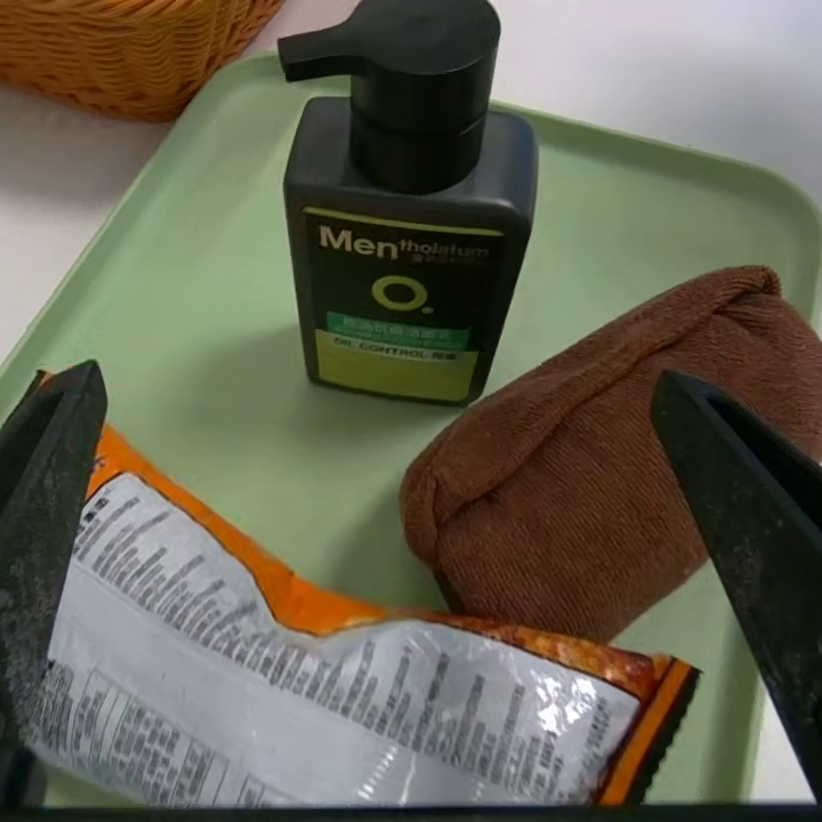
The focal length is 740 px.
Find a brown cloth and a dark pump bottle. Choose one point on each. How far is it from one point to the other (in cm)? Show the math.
Brown cloth: at (547, 521), depth ≈ 17.9 cm
Dark pump bottle: at (410, 167), depth ≈ 17.1 cm
Offset in the image plane ≈ 9.0 cm
Depth offset = 17.9 − 17.1 = 0.8 cm
Straight-line distance = √(offset in the image plane² + depth offset²) = √(9.0² + 0.8²) = 9.0 cm
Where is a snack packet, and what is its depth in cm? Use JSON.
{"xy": [248, 688], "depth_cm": 16.4}
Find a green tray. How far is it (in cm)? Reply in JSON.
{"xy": [171, 306], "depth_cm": 29.1}
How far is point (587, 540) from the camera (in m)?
0.178
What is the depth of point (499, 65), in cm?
35.0
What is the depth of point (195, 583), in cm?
18.1
